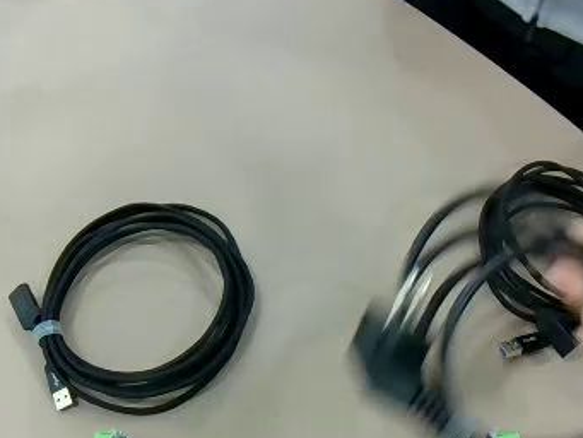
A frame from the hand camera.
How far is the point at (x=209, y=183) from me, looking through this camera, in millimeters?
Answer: 478 mm
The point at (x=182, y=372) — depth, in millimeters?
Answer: 370 mm
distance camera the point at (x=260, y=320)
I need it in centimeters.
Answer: 40.9 cm
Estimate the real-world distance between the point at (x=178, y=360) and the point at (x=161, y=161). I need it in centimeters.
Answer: 18.4 cm
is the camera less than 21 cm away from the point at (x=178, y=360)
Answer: no
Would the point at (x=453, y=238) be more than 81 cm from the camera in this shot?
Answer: no
